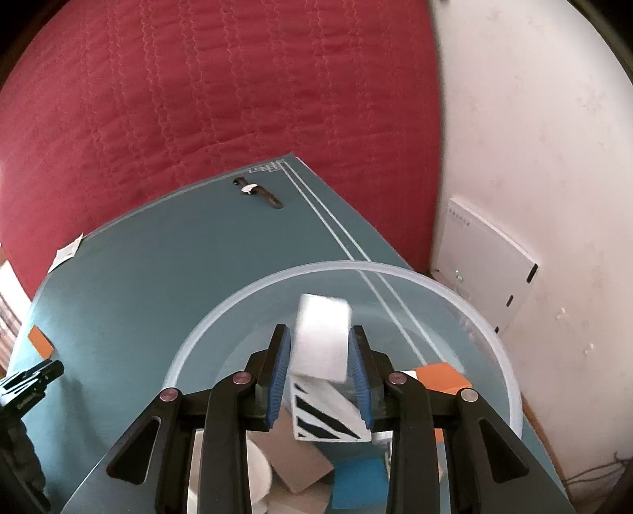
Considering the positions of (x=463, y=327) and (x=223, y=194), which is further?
(x=223, y=194)

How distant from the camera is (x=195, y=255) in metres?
0.295

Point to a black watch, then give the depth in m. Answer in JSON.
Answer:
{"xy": [259, 194], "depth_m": 0.399}

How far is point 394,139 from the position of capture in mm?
618

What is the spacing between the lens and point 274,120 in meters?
0.506

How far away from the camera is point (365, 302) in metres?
0.202

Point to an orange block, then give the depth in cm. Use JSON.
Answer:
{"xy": [442, 379], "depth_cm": 12.2}

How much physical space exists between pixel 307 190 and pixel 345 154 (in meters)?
0.299

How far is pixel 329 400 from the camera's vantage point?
107mm

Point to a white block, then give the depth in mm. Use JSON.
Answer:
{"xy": [323, 339], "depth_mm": 114}

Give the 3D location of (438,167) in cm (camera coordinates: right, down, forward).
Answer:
(42.3, -34.8, 72.4)

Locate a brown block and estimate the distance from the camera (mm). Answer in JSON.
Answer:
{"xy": [297, 463], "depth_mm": 96}

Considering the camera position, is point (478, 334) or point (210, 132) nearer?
point (478, 334)

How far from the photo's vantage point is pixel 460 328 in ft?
0.485

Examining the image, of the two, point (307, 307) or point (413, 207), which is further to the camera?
point (413, 207)

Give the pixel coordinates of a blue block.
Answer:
(360, 482)

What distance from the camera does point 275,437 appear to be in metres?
0.108

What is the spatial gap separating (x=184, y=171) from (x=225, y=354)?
20.65 inches

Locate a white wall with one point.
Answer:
(533, 157)

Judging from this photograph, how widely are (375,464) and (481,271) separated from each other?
76.9 cm

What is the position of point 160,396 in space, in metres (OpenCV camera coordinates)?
(-0.053, 0.044, 0.062)

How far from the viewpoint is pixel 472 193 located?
624mm

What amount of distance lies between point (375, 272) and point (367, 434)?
12.3cm
